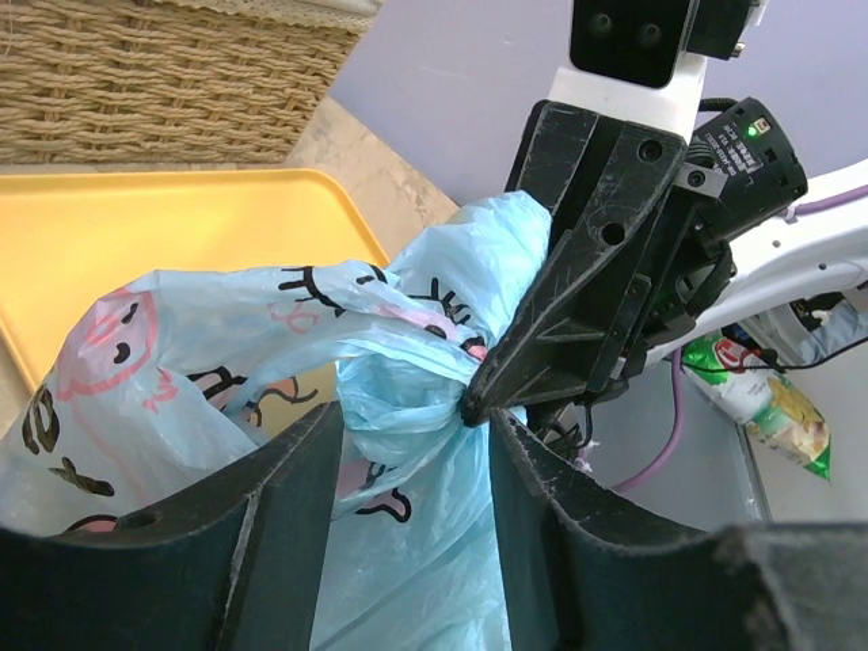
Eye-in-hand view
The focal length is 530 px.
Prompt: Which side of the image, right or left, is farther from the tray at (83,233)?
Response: right

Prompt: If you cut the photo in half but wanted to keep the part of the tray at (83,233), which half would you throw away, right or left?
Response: right

